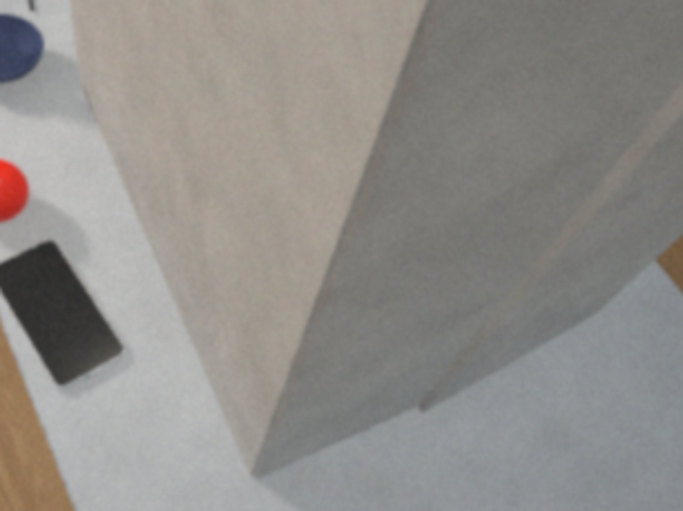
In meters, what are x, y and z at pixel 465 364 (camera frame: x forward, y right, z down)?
(0.654, 0.105, 0.092)

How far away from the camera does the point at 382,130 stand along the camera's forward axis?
11.22 inches

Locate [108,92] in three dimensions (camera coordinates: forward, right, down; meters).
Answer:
(0.738, -0.226, -0.159)

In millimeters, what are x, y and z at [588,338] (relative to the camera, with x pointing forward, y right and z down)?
(842, 268, 89)

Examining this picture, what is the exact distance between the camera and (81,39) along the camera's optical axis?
0.779 metres

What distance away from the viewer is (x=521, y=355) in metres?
0.802

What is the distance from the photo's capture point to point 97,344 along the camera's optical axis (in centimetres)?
72.0

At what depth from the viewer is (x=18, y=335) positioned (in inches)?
28.25

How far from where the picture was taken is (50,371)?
698mm

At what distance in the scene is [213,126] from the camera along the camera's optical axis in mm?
465

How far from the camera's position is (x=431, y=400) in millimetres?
728

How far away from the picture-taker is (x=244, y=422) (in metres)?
0.647
